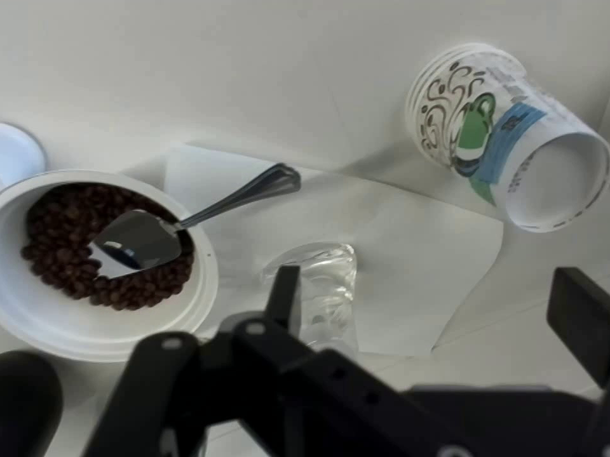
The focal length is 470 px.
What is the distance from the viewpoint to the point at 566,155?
0.234 m

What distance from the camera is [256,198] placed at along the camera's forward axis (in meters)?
0.277

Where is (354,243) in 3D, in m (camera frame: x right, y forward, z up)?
(0.044, 0.409, -0.013)

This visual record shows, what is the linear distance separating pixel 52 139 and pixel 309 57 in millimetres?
185

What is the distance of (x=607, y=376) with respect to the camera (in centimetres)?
12.2

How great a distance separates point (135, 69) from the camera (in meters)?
0.314

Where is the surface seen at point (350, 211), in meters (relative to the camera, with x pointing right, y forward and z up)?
(0.039, 0.391, 0.015)

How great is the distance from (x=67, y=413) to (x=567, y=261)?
0.524m

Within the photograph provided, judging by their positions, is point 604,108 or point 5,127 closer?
point 5,127

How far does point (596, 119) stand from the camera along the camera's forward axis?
0.373m

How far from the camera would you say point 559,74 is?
34.8cm

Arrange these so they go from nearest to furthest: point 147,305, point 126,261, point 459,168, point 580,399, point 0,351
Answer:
point 580,399, point 459,168, point 126,261, point 147,305, point 0,351

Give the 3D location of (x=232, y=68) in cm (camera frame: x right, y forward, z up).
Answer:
(-4.9, 32.0, 10.8)

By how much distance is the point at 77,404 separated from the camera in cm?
47.3

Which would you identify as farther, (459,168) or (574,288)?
(459,168)

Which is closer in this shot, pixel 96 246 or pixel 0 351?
pixel 96 246

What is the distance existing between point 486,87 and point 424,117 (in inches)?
2.06

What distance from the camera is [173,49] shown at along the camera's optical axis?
0.310 m

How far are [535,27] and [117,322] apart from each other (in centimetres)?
38.7

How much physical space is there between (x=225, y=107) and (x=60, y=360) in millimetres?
284

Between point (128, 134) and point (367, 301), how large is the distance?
0.840 feet

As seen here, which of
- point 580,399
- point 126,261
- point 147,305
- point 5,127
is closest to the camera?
point 580,399

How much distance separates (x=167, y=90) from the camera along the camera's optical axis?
323 millimetres
